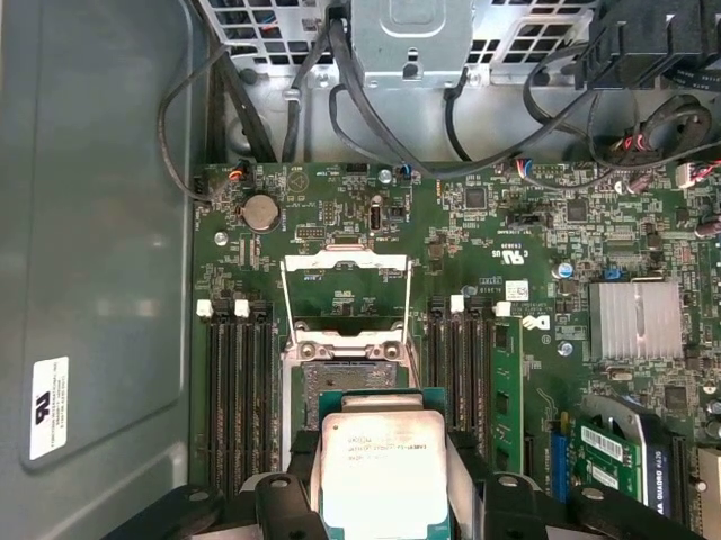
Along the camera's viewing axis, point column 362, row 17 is 18 centimetres out.
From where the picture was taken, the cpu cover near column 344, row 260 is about 25 centimetres away.
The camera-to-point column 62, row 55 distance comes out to 15 centimetres.
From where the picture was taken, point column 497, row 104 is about 27 centimetres away.
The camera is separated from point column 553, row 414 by 25 centimetres.
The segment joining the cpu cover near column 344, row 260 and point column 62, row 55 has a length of 15 centimetres.
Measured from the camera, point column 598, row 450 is 20 centimetres away.
